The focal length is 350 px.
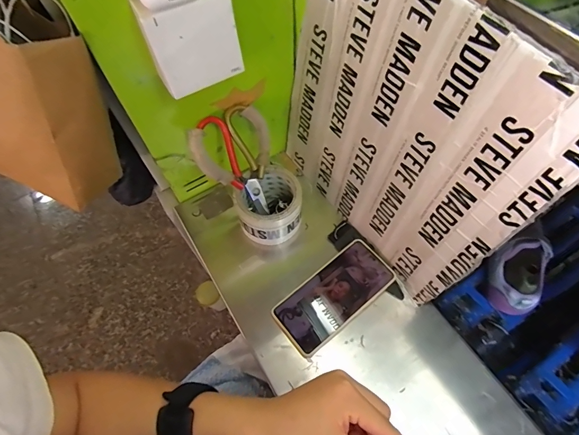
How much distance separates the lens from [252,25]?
42.2cm

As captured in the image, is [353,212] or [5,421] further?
[353,212]

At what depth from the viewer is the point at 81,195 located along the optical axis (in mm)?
442

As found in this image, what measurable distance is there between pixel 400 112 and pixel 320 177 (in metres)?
0.21

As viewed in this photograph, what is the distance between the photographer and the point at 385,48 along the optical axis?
1.139 ft

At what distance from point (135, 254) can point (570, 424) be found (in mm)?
1354

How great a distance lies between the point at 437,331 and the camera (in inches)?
18.34

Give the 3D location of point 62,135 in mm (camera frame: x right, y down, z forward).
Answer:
(-244, -88, 375)

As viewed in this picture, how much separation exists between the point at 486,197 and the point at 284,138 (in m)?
0.36

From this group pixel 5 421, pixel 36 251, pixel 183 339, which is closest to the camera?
pixel 5 421

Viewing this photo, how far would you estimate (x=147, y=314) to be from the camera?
1.25 m

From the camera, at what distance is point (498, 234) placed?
0.33m

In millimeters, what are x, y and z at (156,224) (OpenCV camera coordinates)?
(-558, 28, 1468)

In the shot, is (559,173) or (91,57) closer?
(559,173)

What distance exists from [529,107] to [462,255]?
0.17 m

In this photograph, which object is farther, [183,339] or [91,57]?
[183,339]

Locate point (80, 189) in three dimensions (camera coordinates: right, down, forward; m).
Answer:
(-0.259, -0.034, 0.432)

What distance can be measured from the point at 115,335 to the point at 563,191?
1319mm

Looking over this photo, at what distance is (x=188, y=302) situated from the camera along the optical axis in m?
1.27

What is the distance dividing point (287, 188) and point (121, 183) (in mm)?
269

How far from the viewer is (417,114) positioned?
347 millimetres

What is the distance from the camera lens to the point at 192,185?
22.58 inches

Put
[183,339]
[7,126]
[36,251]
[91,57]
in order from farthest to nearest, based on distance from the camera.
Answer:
[36,251] → [183,339] → [7,126] → [91,57]
